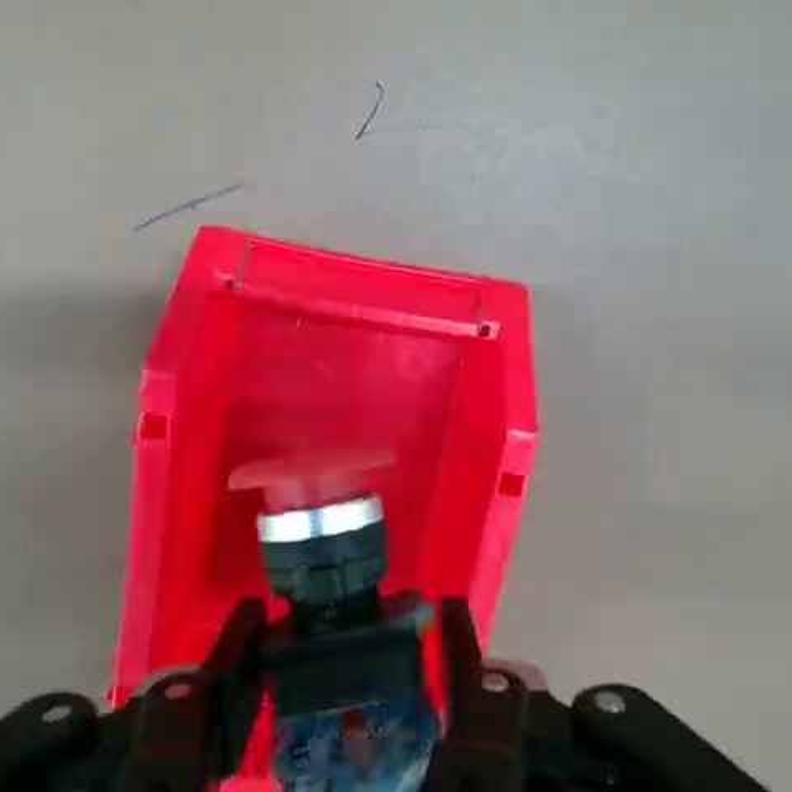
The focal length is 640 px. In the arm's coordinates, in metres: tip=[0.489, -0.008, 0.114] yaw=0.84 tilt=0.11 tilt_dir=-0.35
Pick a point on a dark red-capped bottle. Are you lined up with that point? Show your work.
Dark red-capped bottle: pixel (324, 527)
Spot straight below the gripper: (356, 622)
Gap right in the image ≈ -0.005 m
Gap up in the image ≈ 0.030 m
Image right, in the arm's axes = (cos(yaw), sin(yaw)) = (cos(0.84), sin(0.84)) = (0.667, 0.745)
Image up, in the arm's axes = (-sin(yaw), cos(yaw)) = (-0.745, 0.667)
Move = gap right * image right + gap up * image up = -0.005 * (0.667, 0.745) + 0.030 * (-0.745, 0.667) = (-0.026, 0.016) m
New position = tip + move = (0.489, -0.008) + (-0.026, 0.016) = (0.463, 0.008) m
Length of the move = sqrt((-0.026)^2 + 0.016^2) = 0.031 m
Lined up (within 0.02 m)? 0.031 >= 0.02, so no
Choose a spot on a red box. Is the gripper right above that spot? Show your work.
Red box: pixel (167, 479)
Spot straight below the gripper: (356, 622)
Gap right in the image ≈ -0.055 m
Gap up in the image ≈ 0.024 m
Image right, in the arm's axes = (cos(yaw), sin(yaw)) = (cos(0.84), sin(0.84)) = (0.667, 0.745)
Image up, in the arm's axes = (-sin(yaw), cos(yaw)) = (-0.745, 0.667)
Move = gap right * image right + gap up * image up = -0.055 * (0.667, 0.745) + 0.024 * (-0.745, 0.667) = (-0.055, -0.025) m
New position = tip + move = (0.489, -0.008) + (-0.055, -0.025) = (0.434, -0.033) m
Length of the move = sqrt((-0.055)^2 + (-0.025)^2) = 0.060 m
Lined up (within 0.02 m)? 0.060 >= 0.02, so no
